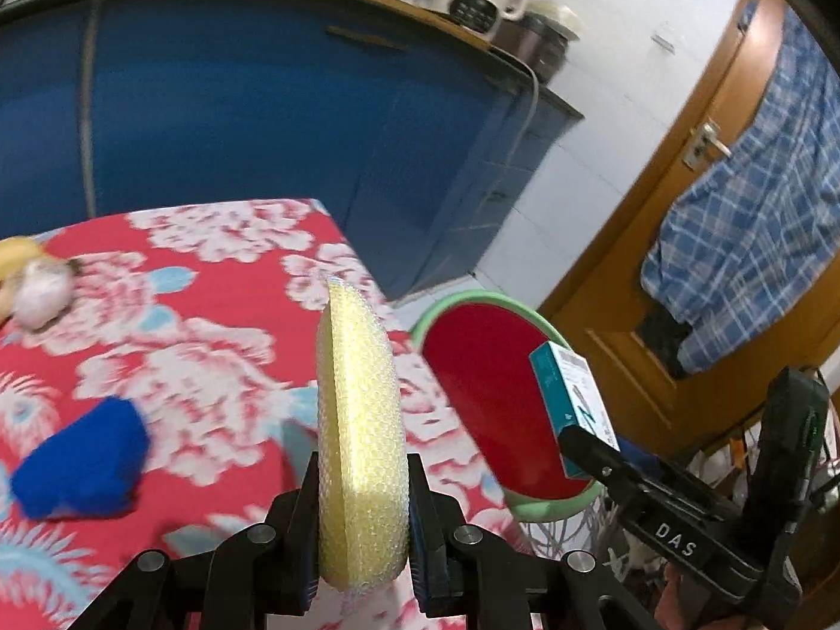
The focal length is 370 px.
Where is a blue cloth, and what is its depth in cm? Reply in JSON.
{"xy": [85, 470], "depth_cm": 13.2}
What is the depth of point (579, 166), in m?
0.921
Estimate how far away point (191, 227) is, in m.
0.296
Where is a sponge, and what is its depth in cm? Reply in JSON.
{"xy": [362, 543], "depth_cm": 7.7}
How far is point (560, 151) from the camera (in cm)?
94.0
